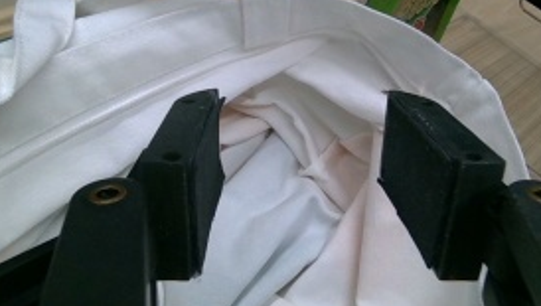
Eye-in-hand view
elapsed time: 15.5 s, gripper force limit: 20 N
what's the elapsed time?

15.5 s

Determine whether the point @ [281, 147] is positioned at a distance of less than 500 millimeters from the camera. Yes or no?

Yes.

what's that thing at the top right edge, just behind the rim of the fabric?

It's a green item with a colorful print, only partly in view.

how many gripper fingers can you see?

There are two gripper fingers.

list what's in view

white cloth bag, black gripper fingers, green printed item, wood-look surface

